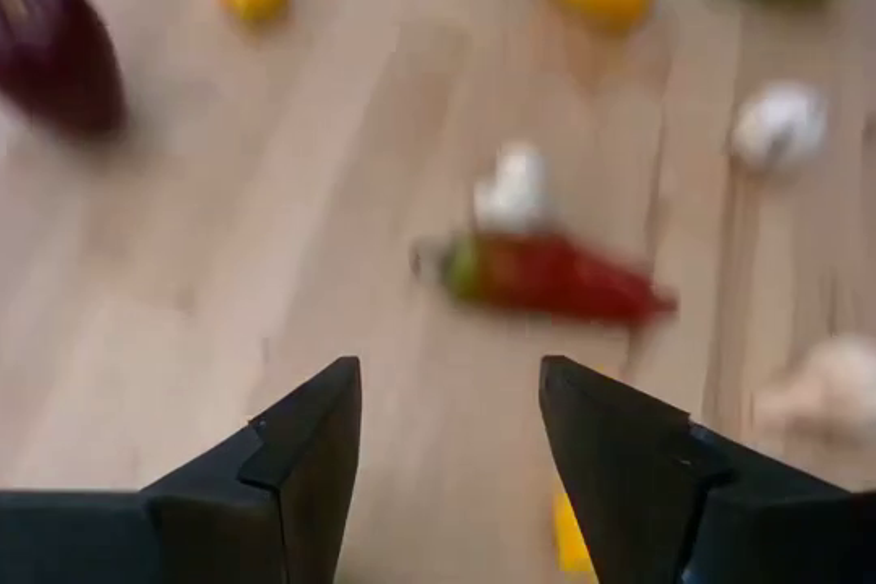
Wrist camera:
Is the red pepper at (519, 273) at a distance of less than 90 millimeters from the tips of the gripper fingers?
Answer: No.
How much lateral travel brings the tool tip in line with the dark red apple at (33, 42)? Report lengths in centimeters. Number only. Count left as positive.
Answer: 18.2
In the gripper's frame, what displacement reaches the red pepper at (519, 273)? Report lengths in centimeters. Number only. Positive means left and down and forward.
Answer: -5.1, 2.5, 16.3
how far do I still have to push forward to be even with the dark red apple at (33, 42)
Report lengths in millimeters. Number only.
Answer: 172
